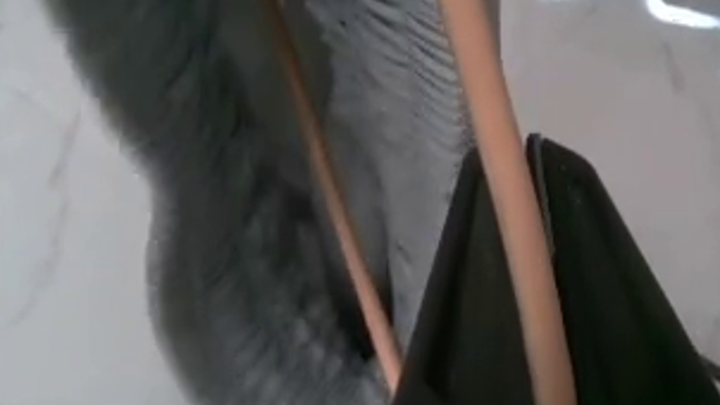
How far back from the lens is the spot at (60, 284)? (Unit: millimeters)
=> About 1313 mm.
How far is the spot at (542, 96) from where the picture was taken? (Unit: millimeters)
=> About 1399 mm.
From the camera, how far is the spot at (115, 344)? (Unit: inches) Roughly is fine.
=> About 48 in.
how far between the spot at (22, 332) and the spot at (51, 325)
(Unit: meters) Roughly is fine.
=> About 0.04 m.
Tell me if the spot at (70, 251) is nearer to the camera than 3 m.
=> Yes.
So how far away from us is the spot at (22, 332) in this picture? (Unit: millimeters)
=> About 1271 mm.
